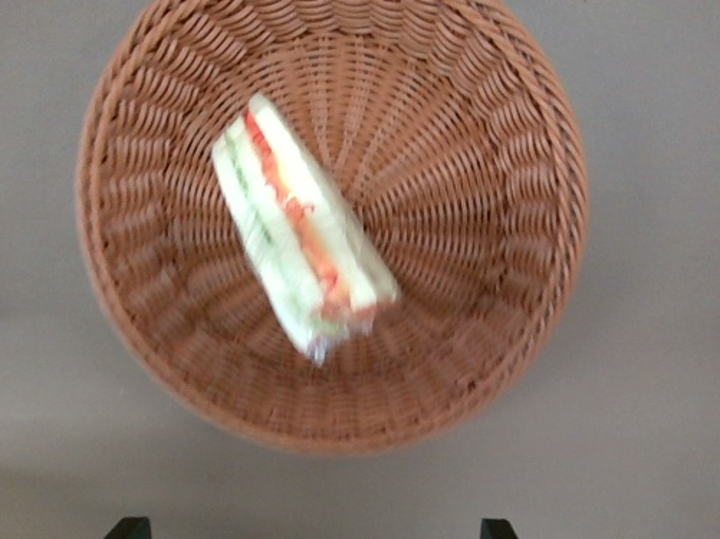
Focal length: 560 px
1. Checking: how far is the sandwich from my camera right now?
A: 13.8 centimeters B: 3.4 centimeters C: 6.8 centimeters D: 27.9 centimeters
D: 27.9 centimeters
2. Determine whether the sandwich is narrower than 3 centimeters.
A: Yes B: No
B: No
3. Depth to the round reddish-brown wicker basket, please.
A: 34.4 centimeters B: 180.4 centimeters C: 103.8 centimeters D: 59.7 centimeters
A: 34.4 centimeters
